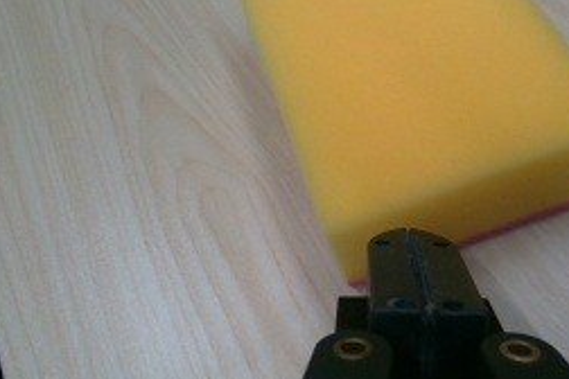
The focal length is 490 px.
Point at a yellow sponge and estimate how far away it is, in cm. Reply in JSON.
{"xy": [452, 122], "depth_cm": 11.3}
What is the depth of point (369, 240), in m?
0.096
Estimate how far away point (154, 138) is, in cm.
16.1
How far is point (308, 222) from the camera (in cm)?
13.8
